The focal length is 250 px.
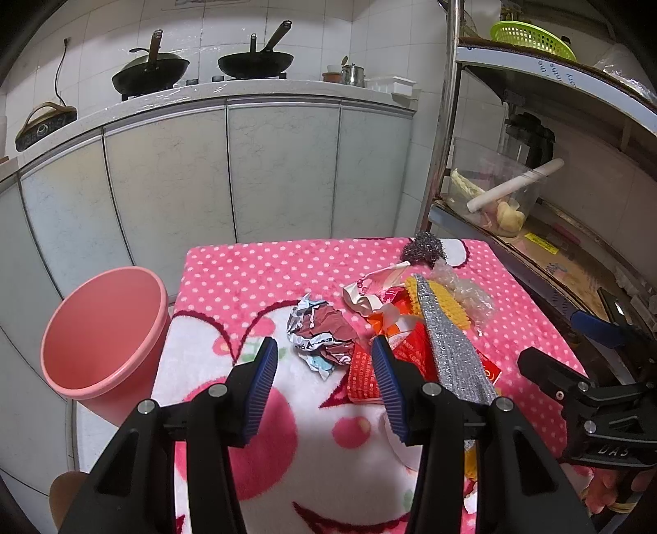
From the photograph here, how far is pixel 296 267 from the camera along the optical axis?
334mm

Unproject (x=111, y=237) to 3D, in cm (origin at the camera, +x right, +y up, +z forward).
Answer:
(-70.1, 13.5, 60.0)

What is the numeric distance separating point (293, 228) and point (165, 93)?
0.68 meters

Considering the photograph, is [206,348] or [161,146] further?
[161,146]

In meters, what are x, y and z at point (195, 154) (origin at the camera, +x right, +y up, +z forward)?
(-0.393, 0.375, 0.623)

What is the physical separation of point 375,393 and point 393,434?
47 millimetres

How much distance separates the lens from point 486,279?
0.35 metres

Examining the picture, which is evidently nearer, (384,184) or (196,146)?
(196,146)

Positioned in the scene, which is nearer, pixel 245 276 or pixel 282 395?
pixel 282 395

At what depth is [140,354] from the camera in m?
0.20

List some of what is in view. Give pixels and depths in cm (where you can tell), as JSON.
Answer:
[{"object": "pink dotted tablecloth", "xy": [255, 271], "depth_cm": 32.0}, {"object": "crumpled foil wrapper", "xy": [322, 335], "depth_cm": 20.3}, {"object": "pink bucket", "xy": [99, 341]}]

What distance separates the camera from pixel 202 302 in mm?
267

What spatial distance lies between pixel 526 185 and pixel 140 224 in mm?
1048

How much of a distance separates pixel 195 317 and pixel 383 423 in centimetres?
21.6

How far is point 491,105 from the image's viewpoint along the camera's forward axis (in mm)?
563

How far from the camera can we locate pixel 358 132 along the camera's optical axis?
844 mm

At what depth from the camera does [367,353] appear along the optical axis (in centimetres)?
18.1

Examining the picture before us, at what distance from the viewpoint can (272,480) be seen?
0.449 feet
